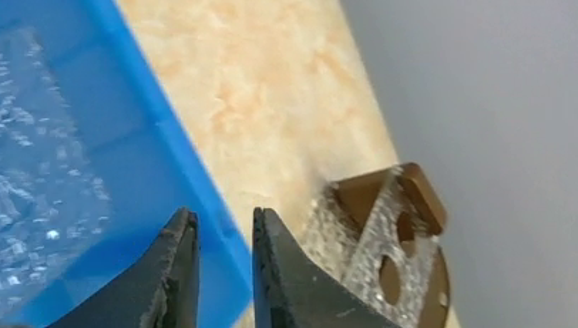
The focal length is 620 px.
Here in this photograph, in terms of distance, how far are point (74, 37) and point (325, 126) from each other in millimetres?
329

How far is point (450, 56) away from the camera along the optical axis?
65.1cm

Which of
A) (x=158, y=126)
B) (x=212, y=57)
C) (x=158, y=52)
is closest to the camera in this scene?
(x=158, y=126)

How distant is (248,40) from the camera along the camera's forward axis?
0.472 m

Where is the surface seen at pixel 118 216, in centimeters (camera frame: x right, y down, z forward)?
(-7.2, 2.2, 25.6)

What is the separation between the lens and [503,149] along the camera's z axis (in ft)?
2.135

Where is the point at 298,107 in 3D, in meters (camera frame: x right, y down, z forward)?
(0.006, -0.046, 0.503)

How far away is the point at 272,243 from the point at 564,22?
21.96 inches

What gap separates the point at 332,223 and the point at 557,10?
0.304 metres

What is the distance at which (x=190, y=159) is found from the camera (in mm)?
230

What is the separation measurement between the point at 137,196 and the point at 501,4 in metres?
0.483

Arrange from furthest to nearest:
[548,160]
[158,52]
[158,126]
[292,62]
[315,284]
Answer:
[548,160], [292,62], [158,52], [158,126], [315,284]

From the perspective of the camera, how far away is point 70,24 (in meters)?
0.219

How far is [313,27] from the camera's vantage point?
557 millimetres

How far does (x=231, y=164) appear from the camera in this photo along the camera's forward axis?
42.2 cm

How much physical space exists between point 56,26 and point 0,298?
10.3 cm

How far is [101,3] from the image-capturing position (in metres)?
0.214

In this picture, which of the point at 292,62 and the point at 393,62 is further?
the point at 393,62

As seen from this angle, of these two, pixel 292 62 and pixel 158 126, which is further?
pixel 292 62

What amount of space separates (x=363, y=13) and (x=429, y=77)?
100 mm

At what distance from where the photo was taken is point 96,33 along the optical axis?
0.711 feet

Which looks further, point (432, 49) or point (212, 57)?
point (432, 49)

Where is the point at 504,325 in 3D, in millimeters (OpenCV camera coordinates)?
(233, 176, 704)
